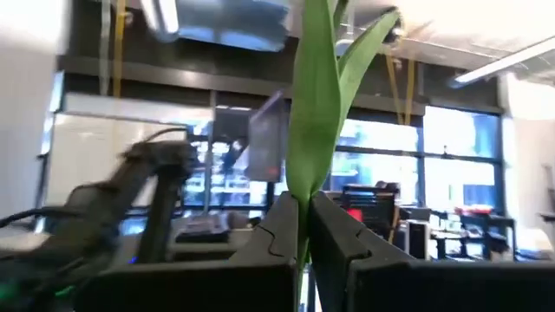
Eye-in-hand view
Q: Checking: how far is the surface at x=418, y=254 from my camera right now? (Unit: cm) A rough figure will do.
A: It's roughly 203 cm from the lens.
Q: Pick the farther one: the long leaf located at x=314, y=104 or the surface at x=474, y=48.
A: I think the surface at x=474, y=48.
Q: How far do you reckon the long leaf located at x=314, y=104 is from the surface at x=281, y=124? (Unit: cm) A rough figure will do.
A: About 81 cm apart.
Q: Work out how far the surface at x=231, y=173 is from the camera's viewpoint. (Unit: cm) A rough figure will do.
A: Roughly 335 cm from the viewpoint.
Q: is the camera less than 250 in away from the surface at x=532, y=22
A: Yes
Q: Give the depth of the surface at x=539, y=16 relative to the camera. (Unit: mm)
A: It's 3075 mm away.
